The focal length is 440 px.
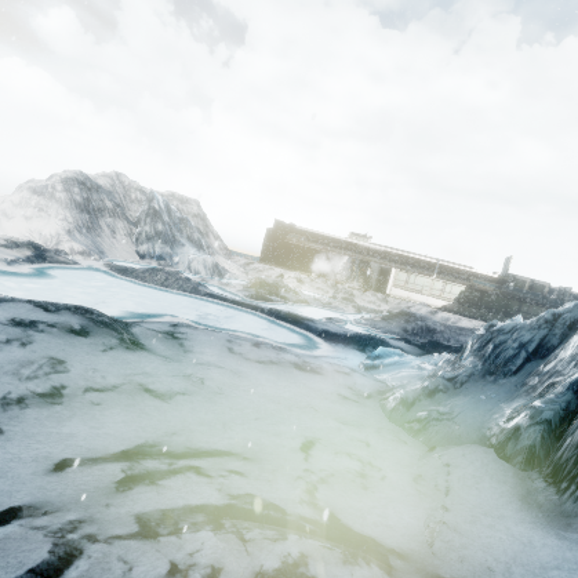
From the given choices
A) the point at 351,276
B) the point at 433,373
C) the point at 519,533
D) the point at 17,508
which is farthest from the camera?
the point at 351,276

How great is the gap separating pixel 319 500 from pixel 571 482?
173 inches

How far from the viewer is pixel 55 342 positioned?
35.4 ft

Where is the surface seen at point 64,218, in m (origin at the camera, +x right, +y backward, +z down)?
(-14.27, -29.74, -4.30)

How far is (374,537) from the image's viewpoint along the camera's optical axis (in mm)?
5859

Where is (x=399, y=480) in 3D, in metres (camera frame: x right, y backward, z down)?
(2.08, -7.85, 3.61)

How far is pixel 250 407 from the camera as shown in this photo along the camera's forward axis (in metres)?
10.0

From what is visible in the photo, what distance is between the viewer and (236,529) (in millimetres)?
4982

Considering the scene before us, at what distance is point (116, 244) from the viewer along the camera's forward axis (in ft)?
109

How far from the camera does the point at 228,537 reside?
15.7 ft

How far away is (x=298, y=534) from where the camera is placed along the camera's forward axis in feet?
16.8

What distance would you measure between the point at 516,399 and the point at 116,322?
11221 mm

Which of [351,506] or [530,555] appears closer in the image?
[530,555]

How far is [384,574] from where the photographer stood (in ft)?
16.1

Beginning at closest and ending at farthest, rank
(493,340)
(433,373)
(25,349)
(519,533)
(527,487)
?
(519,533) → (527,487) → (25,349) → (493,340) → (433,373)

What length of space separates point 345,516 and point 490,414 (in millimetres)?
5190

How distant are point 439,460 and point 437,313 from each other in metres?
31.9

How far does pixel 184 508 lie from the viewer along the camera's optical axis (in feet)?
17.6

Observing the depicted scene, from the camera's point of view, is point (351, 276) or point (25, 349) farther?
point (351, 276)

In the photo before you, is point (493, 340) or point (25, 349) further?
point (493, 340)

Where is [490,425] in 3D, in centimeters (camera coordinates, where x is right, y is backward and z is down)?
(446, -926, 304)

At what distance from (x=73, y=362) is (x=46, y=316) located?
2.63 meters

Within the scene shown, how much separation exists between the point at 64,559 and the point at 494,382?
10.0m
